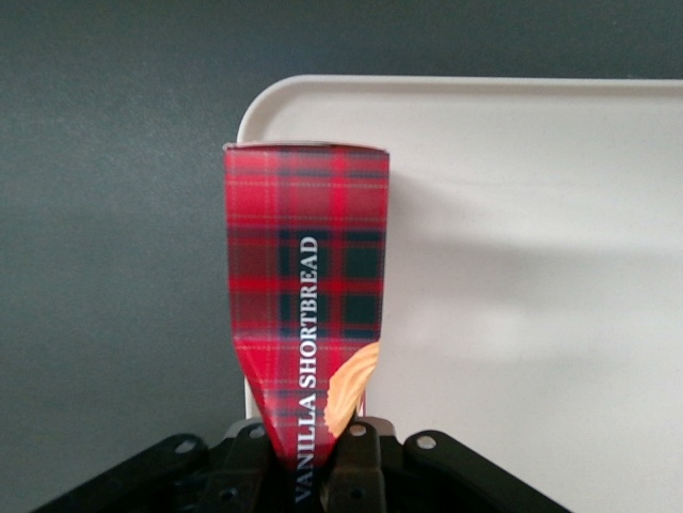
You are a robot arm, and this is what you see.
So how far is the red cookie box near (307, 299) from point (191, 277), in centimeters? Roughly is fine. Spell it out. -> Thirteen centimetres.
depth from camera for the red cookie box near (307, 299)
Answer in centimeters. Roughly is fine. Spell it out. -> Eleven centimetres.
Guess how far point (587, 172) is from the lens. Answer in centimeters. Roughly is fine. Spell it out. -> Twenty-one centimetres.
